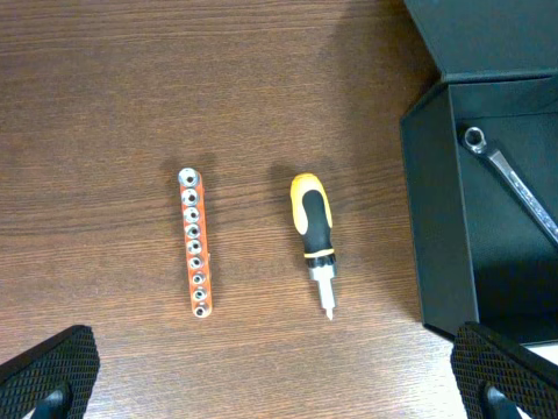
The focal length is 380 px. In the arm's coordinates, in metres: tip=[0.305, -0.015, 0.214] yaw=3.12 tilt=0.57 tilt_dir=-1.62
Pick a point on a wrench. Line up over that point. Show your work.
Wrench: at (487, 151)
Where the gripper would land: (270, 281)
Gap right in the picture ≈ 0.191 m
Gap up in the picture ≈ 0.116 m
Picture right, in the arm's axes = (cos(yaw), sin(yaw)) = (cos(3.12), sin(3.12)) = (-1.000, 0.022)
Picture up, in the arm's axes = (-sin(yaw), cos(yaw)) = (-0.022, -1.000)
Move = gap right × picture right + gap up × picture up = 0.191 × (-1.000, 0.022) + 0.116 × (-0.022, -1.000) = (-0.194, -0.112) m
Target = tip + move = (0.305, -0.015) + (-0.194, -0.112) = (0.111, -0.127) m
Length of the move = √((-0.194)² + (-0.112)²) = 0.224 m
Lined up to begin with (within 0.02 m)? 0.224 ≥ 0.02, so no
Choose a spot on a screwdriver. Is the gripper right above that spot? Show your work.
Screwdriver: at (312, 210)
Where the gripper would land: (270, 281)
Gap right in the picture ≈ 0.031 m
Gap up in the picture ≈ 0.058 m
Picture right, in the arm's axes = (cos(yaw), sin(yaw)) = (cos(3.12), sin(3.12)) = (-1.000, 0.022)
Picture up, in the arm's axes = (-sin(yaw), cos(yaw)) = (-0.022, -1.000)
Move = gap right × picture right + gap up × picture up = 0.031 × (-1.000, 0.022) + 0.058 × (-0.022, -1.000) = (-0.032, -0.057) m
Target = tip + move = (0.305, -0.015) + (-0.032, -0.057) = (0.273, -0.072) m
Length of the move = √((-0.032)² + (-0.057)²) = 0.065 m
Lined up (within 0.02 m)? 0.065 ≥ 0.02, so no
